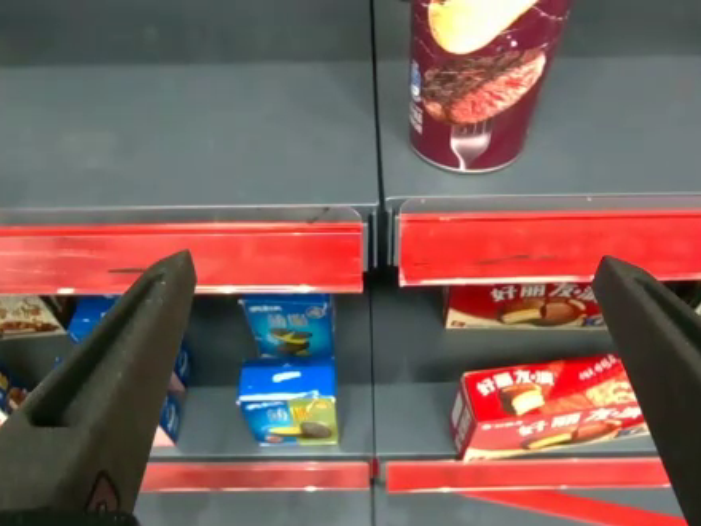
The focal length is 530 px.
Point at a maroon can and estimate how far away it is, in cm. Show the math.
Location: (480, 72)
Endpoints: (410, 86), (540, 86)
Apparent span = 540 − 410 = 130 px
Real span ≈ 6.3 cm
Distance from the camera = focal length × real span ÷ apparent span = 530 × 6.3 ÷ 130 = 25.7 cm
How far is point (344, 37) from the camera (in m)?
0.39
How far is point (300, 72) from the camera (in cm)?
35.6
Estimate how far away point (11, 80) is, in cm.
36.3
